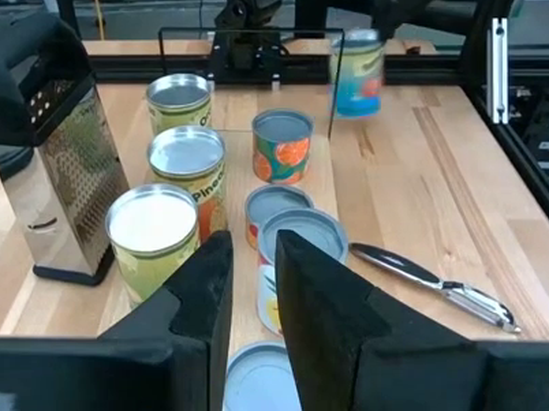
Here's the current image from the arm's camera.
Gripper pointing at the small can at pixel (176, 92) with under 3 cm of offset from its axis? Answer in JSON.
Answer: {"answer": false}
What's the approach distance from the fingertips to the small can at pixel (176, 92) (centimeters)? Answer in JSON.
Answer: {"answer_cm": 36.5}
